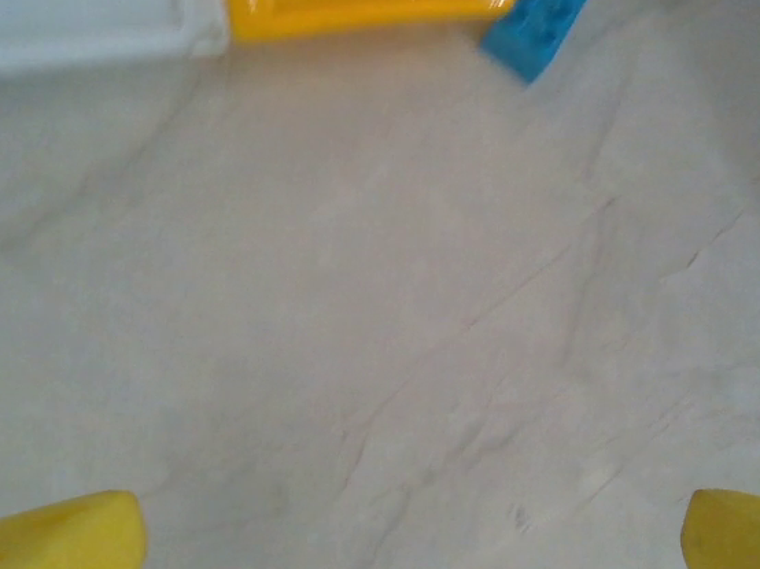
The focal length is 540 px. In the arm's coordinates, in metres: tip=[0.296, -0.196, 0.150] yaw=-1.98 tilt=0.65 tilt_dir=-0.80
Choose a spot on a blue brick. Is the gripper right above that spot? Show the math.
Blue brick: pixel (524, 40)
Going straight down, the gripper lands at: (321, 447)
Offset right in the picture ≈ 0.084 m
Offset up in the picture ≈ 0.177 m
Picture right, in the arm's axes = (cos(yaw), sin(yaw)) = (cos(-1.98), sin(-1.98)) = (-0.398, -0.917)
Picture up, in the arm's axes = (-sin(yaw), cos(yaw)) = (0.917, -0.398)
Move = offset right × picture right + offset up × picture up = 0.084 × (-0.398, -0.917) + 0.177 × (0.917, -0.398) = (0.129, -0.147) m
New position = tip + move = (0.296, -0.196) + (0.129, -0.147) = (0.425, -0.343) m
Distance to move = √(0.129² + (-0.147)²) = 0.196 m
Lined up (within 0.02 m)? 0.196 ≥ 0.02, so no
